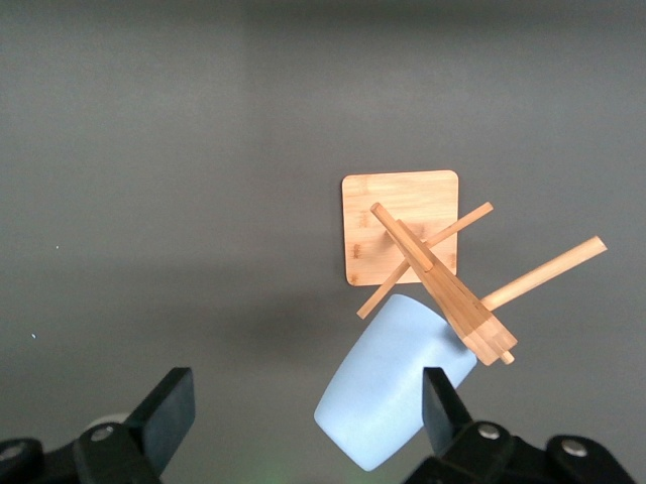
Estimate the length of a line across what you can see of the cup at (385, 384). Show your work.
Real size: about 10.9 cm
Endpoints: (334, 443), (443, 320)
Apparent size = sqrt((443 - 334)^2 + (443 - 320)^2) = 164 px
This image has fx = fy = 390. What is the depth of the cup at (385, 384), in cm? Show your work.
Depth = focal length * real size / apparent size = 390 * 10.9 / 164 = 25.9 cm
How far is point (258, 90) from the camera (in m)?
0.53
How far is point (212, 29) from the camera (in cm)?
50.9
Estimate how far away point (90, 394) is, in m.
0.63
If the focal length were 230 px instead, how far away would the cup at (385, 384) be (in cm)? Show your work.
Depth = focal length * real size / apparent size = 230 * 10.9 / 164 = 15.3 cm
